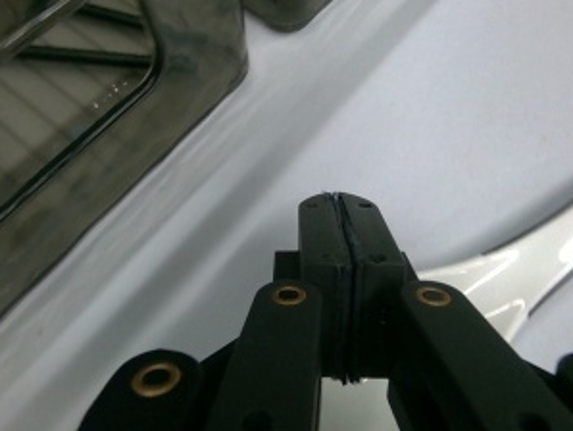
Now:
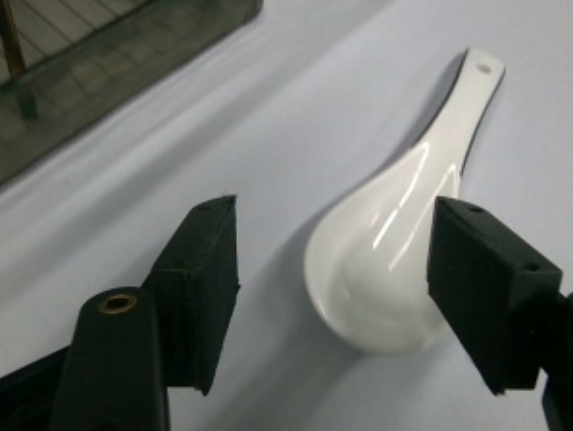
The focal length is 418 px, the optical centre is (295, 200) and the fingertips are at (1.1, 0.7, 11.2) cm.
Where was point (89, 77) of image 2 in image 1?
[54, 200]
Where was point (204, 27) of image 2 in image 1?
[184, 108]
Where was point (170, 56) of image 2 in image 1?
[146, 152]
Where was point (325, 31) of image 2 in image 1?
[327, 88]
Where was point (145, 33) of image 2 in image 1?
[117, 131]
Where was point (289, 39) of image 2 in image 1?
[284, 103]
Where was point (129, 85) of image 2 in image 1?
[103, 199]
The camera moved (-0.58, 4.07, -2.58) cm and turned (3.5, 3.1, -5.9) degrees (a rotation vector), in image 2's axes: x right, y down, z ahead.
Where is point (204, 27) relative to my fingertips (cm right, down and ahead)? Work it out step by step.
Match in image 1: (184, 108)
Lens distortion: small
Without the rotation = (184, 108) rotated by (-3.5, -3.1, 5.9) degrees = (170, 121)
Shift in y = 121 − 27 = 94 px
Pixels from centre = 121 − 200 = -79 px
Depth = (focal length × move down − pixels from centre × move ahead) ÷ shift = (418 × 4.07 − (-79) × (-2.58)) ÷ 94 = (1701.26 − 203.82) ÷ 94 = 1497.44 ÷ 94 = 15.9 cm
Right of the camera = (x − centre x) × depth ÷ focal length = (204 − 295) × 15.9 ÷ 418 = -3.5 cm
Down from the camera = (y − centre y) × depth ÷ focal length = (27 − 200) × 15.9 ÷ 418 = -6.6 cm
From the fingertips = (right, down, depth) − fingertips = (-3.5, -6.6, 15.9) − (1.1, 0.7, 11.2) = (-4.6, -7.3, 4.7) cm
Between the fingers? no
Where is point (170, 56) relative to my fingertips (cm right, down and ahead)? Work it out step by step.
Match in image 1: (146, 152)
Lens distortion: small
Without the rotation = (146, 152) rotated by (-3.5, -3.1, 5.9) degrees = (126, 161)
Shift in y = 161 − 56 = 105 px
Pixels from centre = 161 − 200 = -39 px
Depth = (focal length × move down − pixels from centre × move ahead) ÷ shift = (418 × 4.07 − (-39) × (-2.58)) ÷ 105 = (1701.26 − 100.62) ÷ 105 = 1600.64 ÷ 105 = 15.2 cm
Right of the camera = (x − centre x) × depth ÷ focal length = (170 − 295) × 15.2 ÷ 418 = -4.5 cm
Down from the camera = (y − centre y) × depth ÷ focal length = (56 − 200) × 15.2 ÷ 418 = -5.2 cm
From the fingertips = (right, down, depth) − fingertips = (-4.5, -5.2, 15.2) − (1.1, 0.7, 11.2) = (-5.6, -5.9, 4.0) cm
Between the fingers? no
